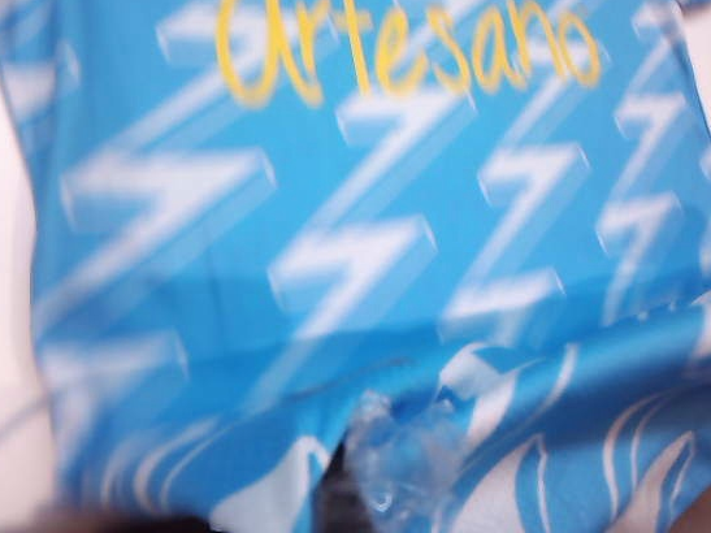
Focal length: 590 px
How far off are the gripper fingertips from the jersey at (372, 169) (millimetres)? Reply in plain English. The separation between the fingertips and the jersey at (372, 169) measures 228 mm.
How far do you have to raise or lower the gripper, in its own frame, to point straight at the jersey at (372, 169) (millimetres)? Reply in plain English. The TCP, moving up or down in the gripper's frame to center on the jersey at (372, 169), needs to go 48 mm down.
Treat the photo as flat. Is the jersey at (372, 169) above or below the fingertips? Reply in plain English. In the photo, the jersey at (372, 169) is above the fingertips.
